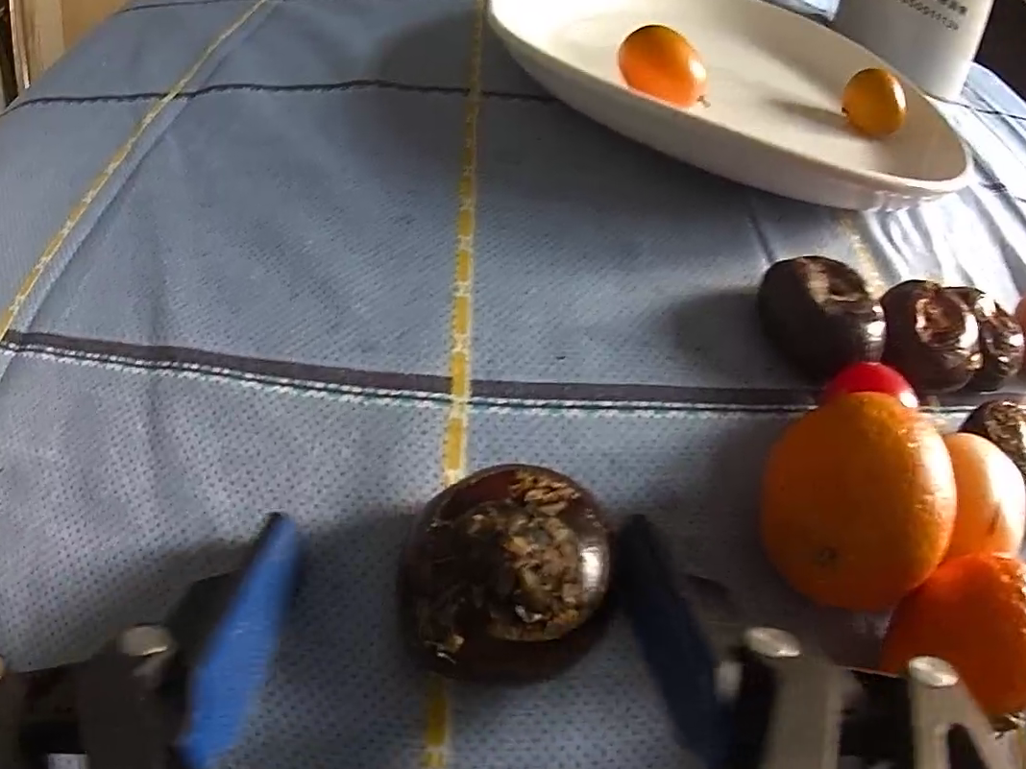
[request] Would moving the smooth round orange fruit at x=857, y=511 a bit to the left, as the camera sees it, bring it sideways closer to the dark wrinkled fruit at x=504, y=567? Answer in JSON.
[reply] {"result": "yes"}
[request] Does nudging the smooth round orange fruit at x=857, y=511 on its right side, as the camera sees it, move it farther or closer, relative to the dark wrinkled fruit at x=504, y=567? Answer in JSON.
[reply] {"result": "closer"}
